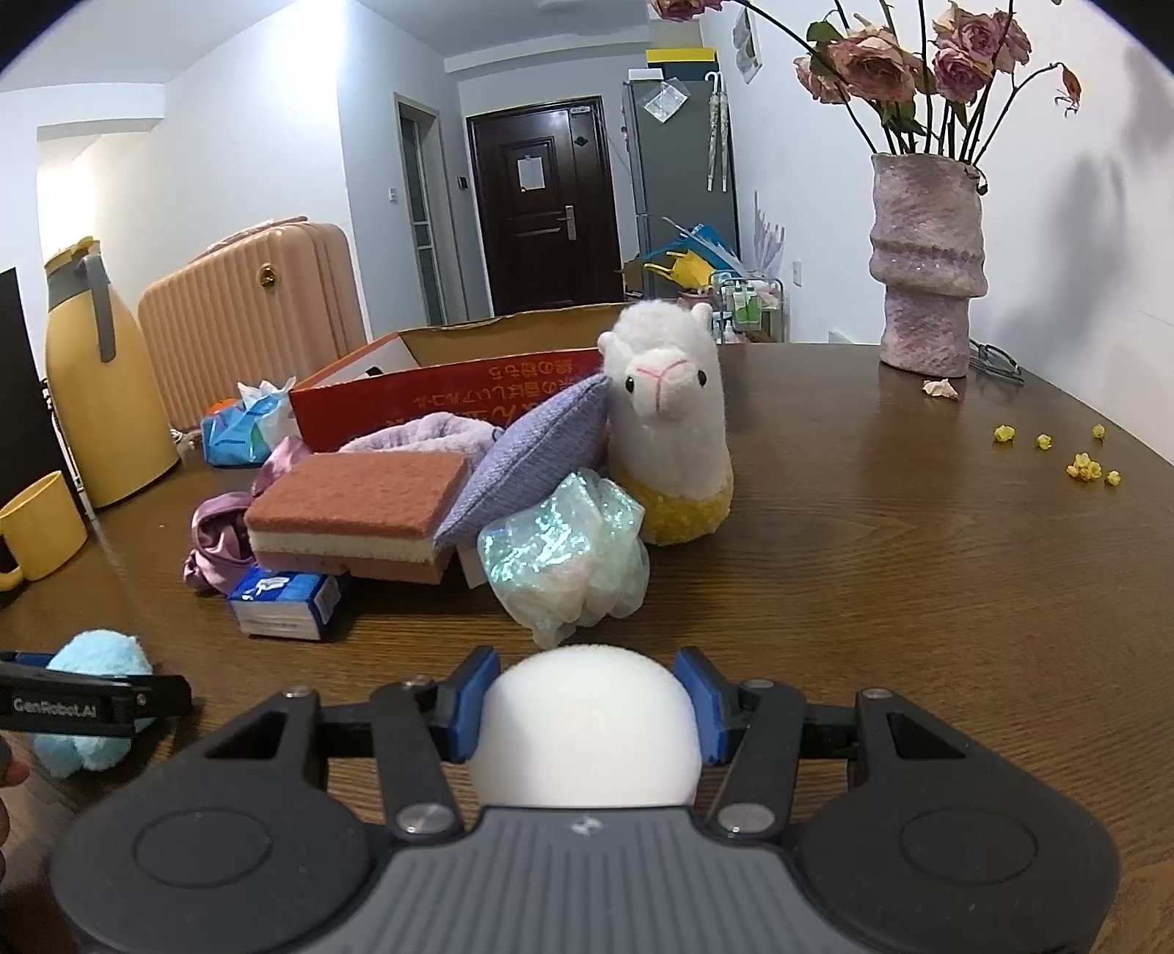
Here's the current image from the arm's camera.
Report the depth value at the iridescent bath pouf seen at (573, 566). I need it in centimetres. 18.8 cm from the camera.
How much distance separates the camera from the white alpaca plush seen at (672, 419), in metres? Somewhere near 0.201 m.
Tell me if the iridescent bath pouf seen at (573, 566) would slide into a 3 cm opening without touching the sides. No.
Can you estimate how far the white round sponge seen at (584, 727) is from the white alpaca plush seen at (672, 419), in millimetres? Looks like 131 mm.
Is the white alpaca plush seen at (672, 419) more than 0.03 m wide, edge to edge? Yes.
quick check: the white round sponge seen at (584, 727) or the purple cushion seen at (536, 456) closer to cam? I'd say the white round sponge.
